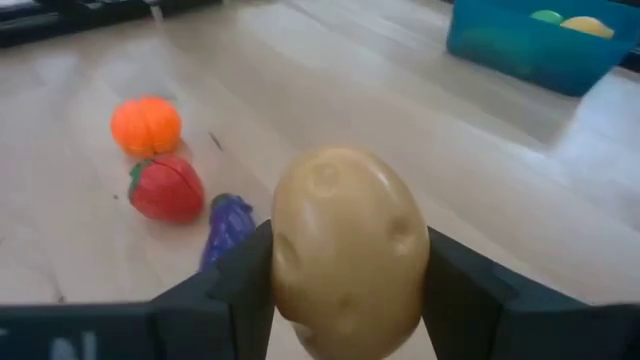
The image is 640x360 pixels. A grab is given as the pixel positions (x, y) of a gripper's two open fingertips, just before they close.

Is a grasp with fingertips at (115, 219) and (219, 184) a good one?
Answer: Yes

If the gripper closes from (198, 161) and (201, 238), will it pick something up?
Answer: No

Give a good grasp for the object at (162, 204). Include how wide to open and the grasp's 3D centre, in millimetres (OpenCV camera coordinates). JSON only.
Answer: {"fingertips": [[106, 218], [227, 182]], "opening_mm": 80, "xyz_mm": [-103, 14, 225]}

